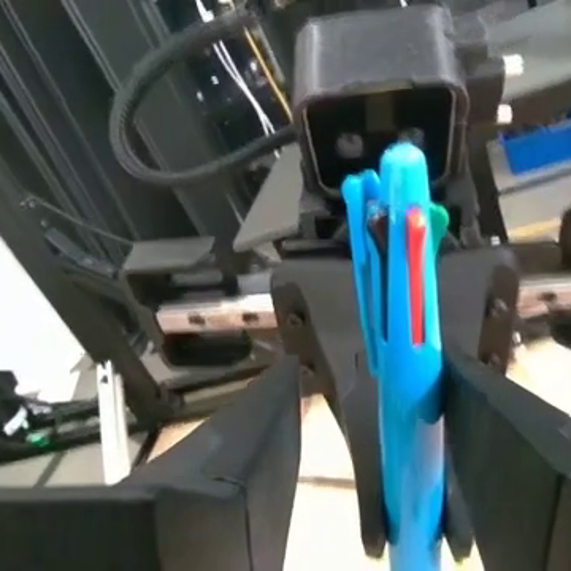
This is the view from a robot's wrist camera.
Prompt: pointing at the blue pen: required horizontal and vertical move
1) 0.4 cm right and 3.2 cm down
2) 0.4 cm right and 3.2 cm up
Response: 2) 0.4 cm right and 3.2 cm up

